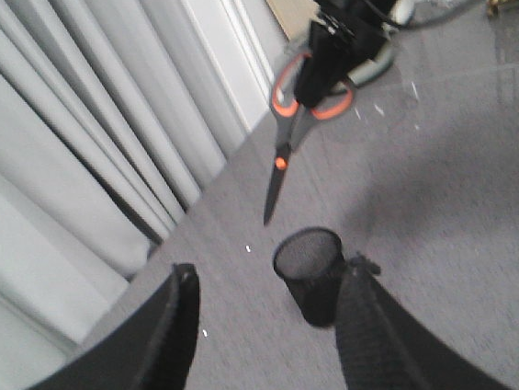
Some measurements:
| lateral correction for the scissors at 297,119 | Right |
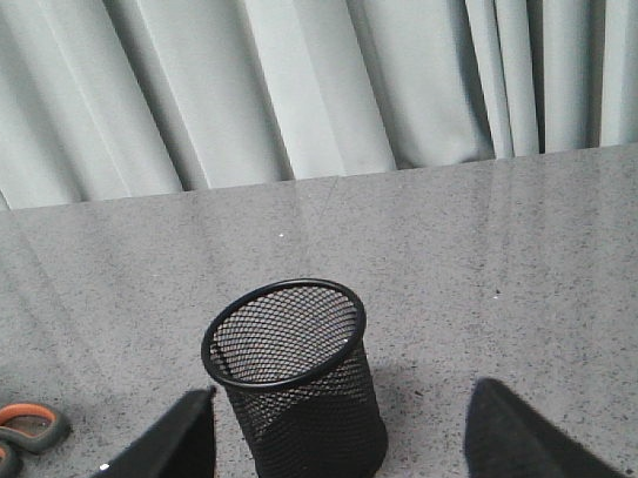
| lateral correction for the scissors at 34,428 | Left |
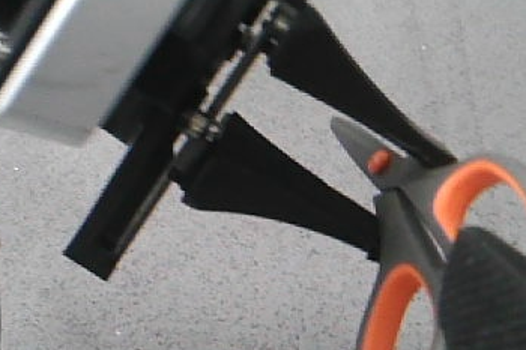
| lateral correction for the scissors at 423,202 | Right |
